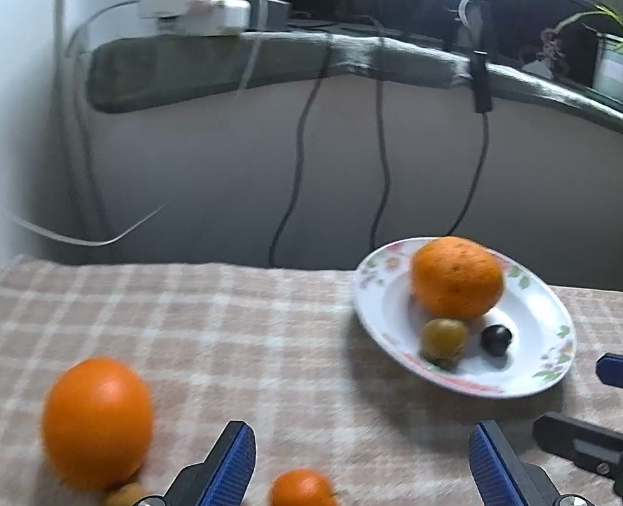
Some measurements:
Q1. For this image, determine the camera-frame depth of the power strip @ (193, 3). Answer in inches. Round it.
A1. 13

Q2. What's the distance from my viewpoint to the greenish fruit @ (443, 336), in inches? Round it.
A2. 10

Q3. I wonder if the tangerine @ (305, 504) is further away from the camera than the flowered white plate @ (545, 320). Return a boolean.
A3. false

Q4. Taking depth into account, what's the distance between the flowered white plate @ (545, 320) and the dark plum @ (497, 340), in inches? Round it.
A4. 2

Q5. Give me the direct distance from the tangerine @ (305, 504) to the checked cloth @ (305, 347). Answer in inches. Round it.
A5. 5

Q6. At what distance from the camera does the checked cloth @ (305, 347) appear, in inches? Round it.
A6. 11

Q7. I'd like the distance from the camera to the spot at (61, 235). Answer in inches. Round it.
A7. 18

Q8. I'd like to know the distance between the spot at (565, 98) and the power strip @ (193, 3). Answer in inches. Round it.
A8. 16

